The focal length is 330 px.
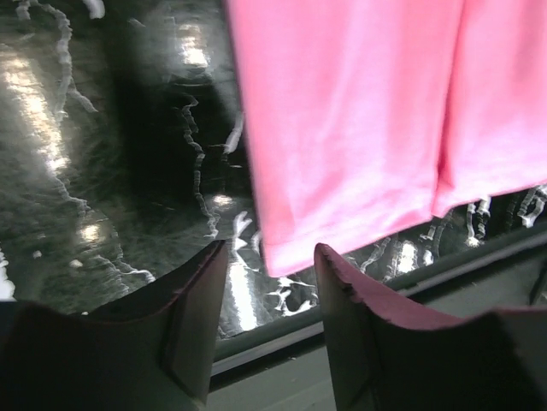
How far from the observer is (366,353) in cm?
6.1

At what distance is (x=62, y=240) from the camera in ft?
0.464

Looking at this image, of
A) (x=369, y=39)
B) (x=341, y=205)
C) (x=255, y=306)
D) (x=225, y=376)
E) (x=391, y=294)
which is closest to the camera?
(x=391, y=294)

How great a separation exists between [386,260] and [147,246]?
0.509 ft

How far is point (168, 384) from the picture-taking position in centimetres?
6.9

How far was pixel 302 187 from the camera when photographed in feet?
0.547

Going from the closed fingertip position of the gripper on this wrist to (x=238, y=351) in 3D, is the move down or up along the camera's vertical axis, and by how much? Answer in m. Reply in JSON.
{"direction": "down", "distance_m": 0.075}

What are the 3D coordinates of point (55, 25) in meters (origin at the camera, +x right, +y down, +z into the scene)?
(-0.073, -0.061, 0.109)

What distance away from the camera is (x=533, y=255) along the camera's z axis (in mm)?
304

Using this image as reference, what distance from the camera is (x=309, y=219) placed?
0.576 ft

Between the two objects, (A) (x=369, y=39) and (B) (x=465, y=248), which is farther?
(B) (x=465, y=248)

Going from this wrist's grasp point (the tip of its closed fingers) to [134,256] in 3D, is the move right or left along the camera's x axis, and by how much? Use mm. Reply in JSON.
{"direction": "left", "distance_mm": 64}

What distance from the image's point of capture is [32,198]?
130 millimetres

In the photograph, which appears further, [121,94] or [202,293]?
[121,94]

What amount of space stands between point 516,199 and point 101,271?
28.6cm

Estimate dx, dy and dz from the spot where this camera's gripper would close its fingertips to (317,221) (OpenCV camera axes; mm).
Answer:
(25, -13, 28)

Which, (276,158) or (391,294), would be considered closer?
(391,294)

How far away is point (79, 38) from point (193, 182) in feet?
0.221

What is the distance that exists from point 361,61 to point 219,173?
0.269 feet

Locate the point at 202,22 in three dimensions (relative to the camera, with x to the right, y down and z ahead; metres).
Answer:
(-0.027, -0.070, 0.124)

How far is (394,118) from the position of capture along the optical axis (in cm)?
16.9

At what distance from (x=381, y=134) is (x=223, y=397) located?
199mm

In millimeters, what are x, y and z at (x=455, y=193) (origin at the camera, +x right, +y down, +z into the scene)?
(112, -10, 205)

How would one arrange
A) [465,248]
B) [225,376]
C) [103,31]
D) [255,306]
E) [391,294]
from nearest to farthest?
1. [391,294]
2. [103,31]
3. [255,306]
4. [225,376]
5. [465,248]

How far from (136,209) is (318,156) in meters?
0.088

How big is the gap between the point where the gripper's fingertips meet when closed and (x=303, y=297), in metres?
0.077

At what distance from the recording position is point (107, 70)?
0.394 feet
